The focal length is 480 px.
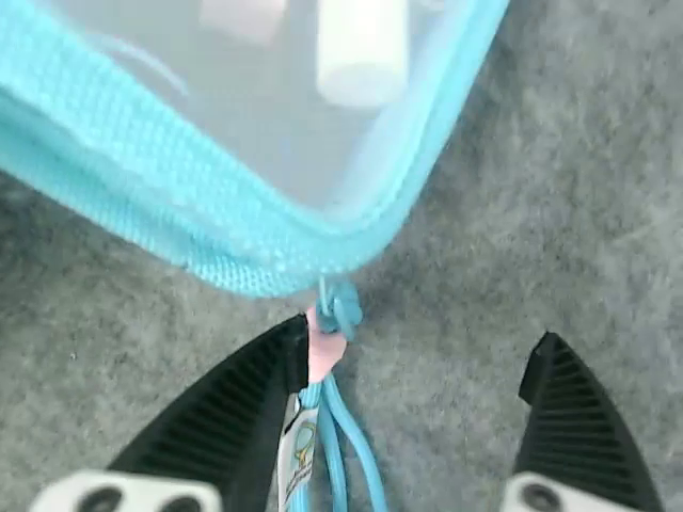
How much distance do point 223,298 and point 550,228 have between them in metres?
0.126

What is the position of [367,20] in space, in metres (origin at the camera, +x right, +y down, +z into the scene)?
(0.006, -0.084, 0.172)

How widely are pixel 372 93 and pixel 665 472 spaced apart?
19.7 centimetres

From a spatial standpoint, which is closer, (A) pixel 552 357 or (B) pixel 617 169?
(A) pixel 552 357

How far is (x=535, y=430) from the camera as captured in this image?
0.091 meters

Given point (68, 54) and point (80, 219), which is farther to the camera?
point (80, 219)

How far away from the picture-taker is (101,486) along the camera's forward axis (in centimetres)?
7.0

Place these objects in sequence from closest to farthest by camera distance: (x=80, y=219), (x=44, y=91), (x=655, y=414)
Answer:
(x=44, y=91)
(x=80, y=219)
(x=655, y=414)

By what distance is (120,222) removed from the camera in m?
0.097

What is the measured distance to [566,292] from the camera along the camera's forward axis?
0.189 metres

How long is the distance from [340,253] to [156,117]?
1.84 inches

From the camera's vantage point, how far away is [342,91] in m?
0.175

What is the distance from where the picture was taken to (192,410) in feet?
0.299

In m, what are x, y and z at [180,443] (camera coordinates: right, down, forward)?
(-0.030, 0.032, 0.084)

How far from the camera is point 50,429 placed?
0.180 meters

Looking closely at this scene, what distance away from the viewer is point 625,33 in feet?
0.580

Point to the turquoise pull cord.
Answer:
[338, 309]

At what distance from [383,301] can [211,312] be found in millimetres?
64
